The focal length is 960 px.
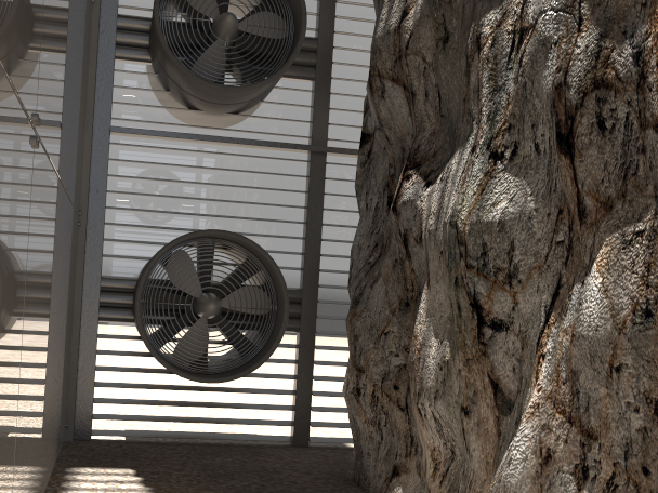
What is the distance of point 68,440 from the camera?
423 inches

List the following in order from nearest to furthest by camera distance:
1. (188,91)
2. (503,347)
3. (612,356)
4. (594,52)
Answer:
(612,356)
(594,52)
(503,347)
(188,91)

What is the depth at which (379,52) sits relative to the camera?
8.98 m

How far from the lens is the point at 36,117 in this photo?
4.90m

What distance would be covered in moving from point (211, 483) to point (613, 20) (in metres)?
5.61

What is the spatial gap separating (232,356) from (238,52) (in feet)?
10.7

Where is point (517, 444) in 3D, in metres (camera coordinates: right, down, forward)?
(1.04, 1.10, 5.27)

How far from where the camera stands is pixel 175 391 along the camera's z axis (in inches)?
443

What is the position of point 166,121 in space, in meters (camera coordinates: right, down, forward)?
(-1.92, -1.47, 11.39)

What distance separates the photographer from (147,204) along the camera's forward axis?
1130 centimetres

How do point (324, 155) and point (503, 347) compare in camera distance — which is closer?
point (503, 347)

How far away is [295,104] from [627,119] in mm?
7056

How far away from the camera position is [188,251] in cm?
1025

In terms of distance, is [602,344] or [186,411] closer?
[602,344]

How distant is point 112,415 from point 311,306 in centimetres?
266

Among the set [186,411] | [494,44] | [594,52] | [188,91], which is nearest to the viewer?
[594,52]

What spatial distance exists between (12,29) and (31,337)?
2.23 metres

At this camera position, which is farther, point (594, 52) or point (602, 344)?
point (594, 52)

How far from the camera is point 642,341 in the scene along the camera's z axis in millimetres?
4456

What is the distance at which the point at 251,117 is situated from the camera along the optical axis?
37.7 feet

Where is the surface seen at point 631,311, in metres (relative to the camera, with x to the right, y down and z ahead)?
(1.43, 0.31, 4.56)

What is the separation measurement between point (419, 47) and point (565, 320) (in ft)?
11.9

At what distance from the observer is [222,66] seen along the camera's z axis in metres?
10.6
